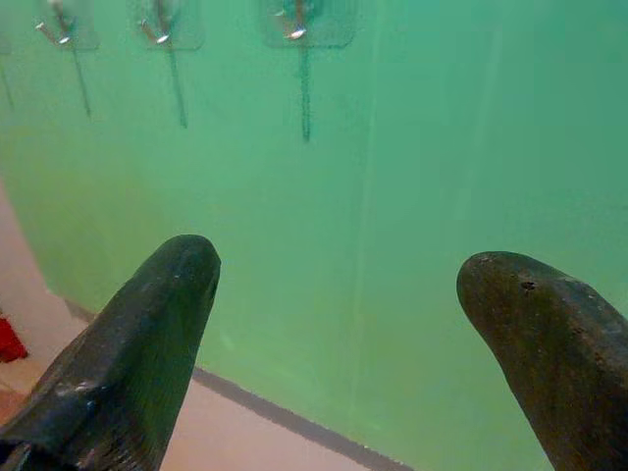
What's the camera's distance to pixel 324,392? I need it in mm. Roughly 323 mm
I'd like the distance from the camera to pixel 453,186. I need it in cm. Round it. Roughly 20 cm
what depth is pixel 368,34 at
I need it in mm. Roughly 186 mm
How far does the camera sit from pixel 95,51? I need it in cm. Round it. Roughly 28 cm
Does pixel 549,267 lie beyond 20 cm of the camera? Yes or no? No
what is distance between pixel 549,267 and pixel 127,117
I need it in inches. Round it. Roughly 12 in
